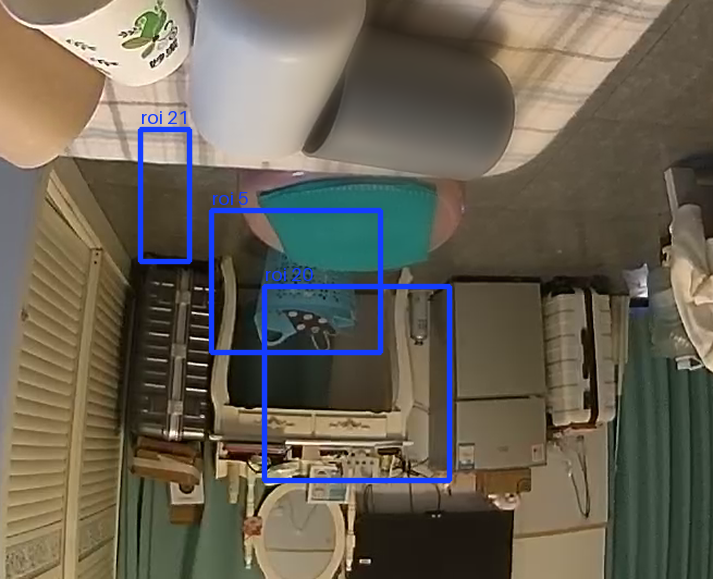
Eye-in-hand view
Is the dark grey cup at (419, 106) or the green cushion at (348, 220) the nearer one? The dark grey cup
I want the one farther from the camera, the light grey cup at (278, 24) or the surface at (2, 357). The surface at (2, 357)
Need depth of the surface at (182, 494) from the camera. About 267 centimeters
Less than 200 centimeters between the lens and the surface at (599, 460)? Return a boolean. False
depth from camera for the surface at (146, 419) About 239 centimeters
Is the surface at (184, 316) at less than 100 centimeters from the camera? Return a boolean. False
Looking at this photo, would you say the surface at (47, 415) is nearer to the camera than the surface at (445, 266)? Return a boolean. True
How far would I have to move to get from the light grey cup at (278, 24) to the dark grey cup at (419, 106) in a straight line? About 10 centimeters
